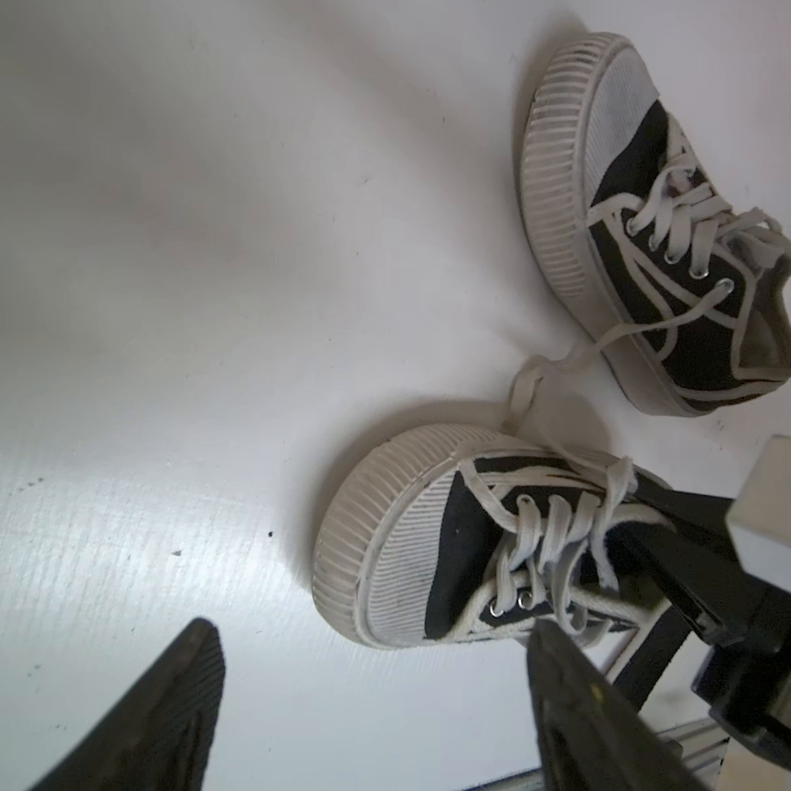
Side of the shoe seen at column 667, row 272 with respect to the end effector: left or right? right
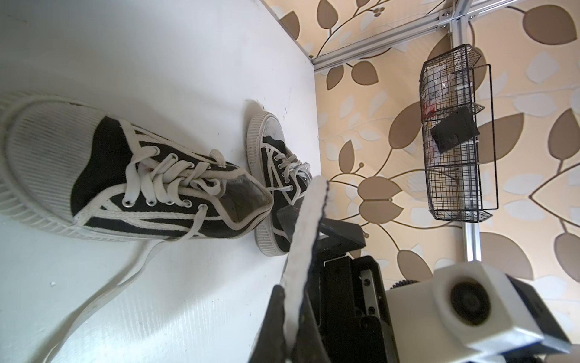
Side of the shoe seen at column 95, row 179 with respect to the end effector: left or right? left
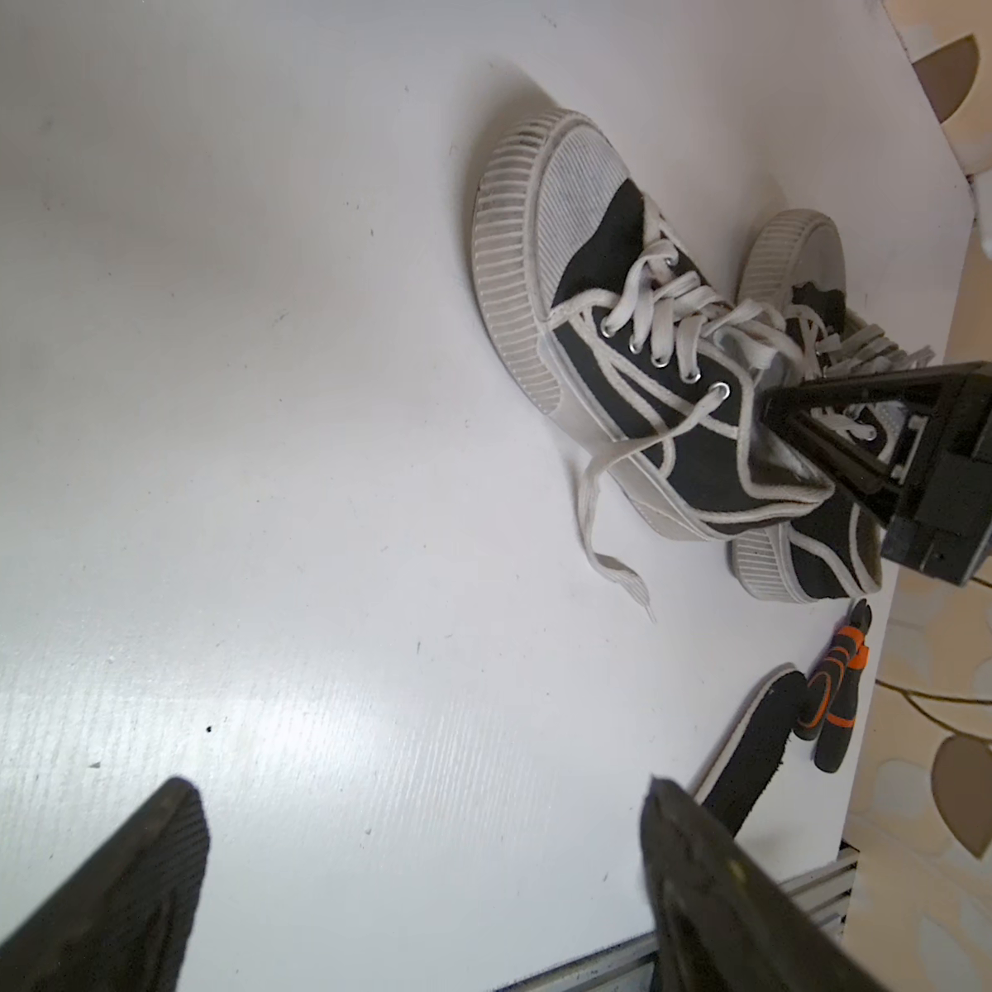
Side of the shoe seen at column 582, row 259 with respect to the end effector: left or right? right
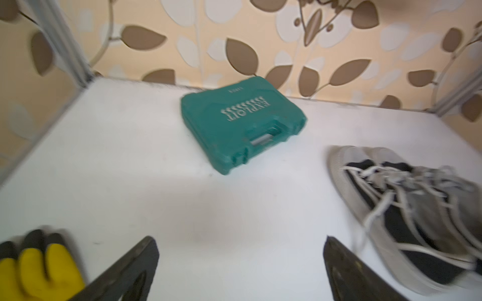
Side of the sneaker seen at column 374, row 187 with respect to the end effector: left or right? right
